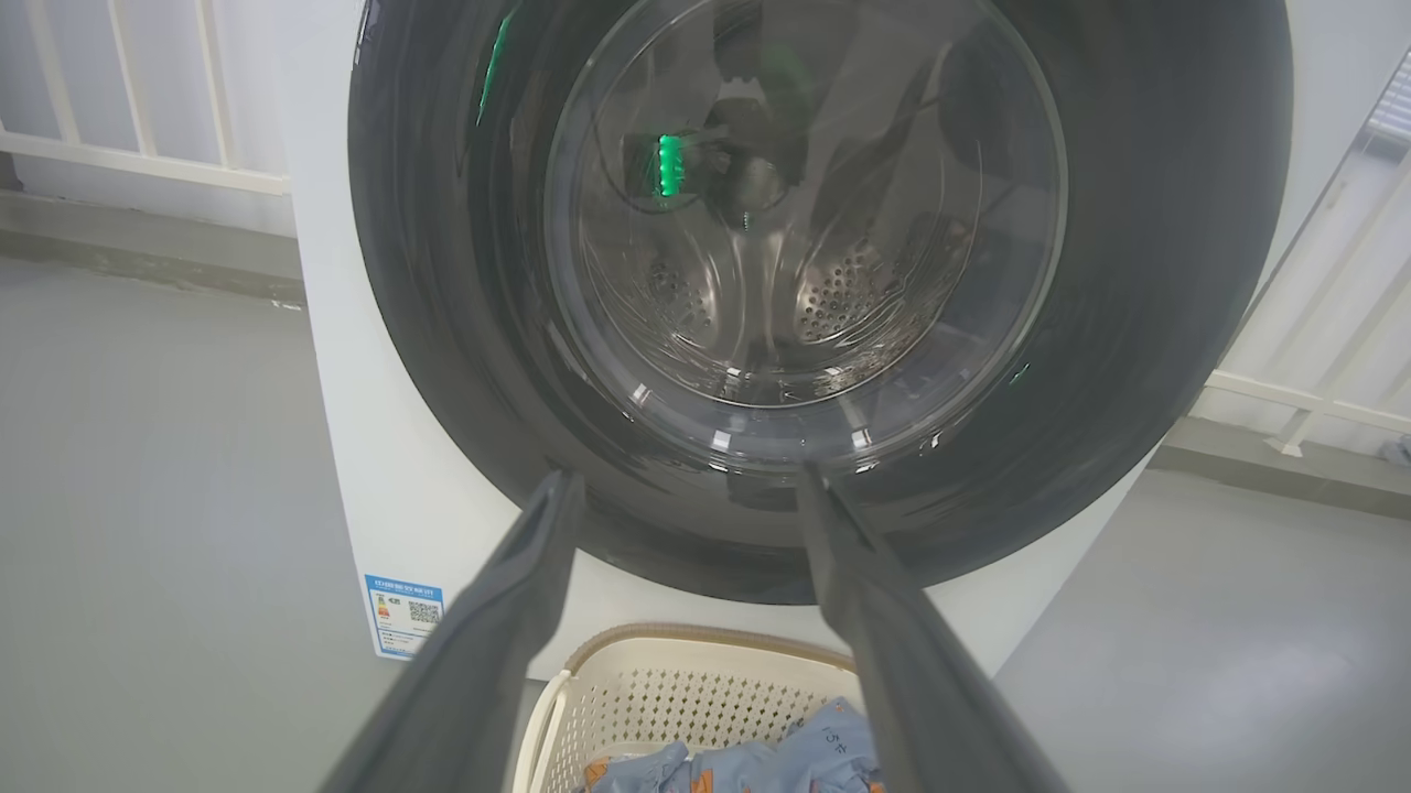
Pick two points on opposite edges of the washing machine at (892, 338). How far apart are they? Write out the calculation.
True span ≈ 51.7 cm
Endpoints: (314, 338), (1229, 338)
Span in pixels = 1229 - 314 = 915 px
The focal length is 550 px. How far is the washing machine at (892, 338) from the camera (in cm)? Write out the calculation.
Depth = focal length · true span / span in pixels = 550 · 51.7 / 915 = 31.1 cm
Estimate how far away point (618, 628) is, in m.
0.438
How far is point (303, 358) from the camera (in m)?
0.901
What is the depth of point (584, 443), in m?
0.352
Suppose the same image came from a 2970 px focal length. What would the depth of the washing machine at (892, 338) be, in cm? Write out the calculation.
Depth = focal length · true span / span in pixels = 2970 · 51.7 / 915 = 167.8 cm
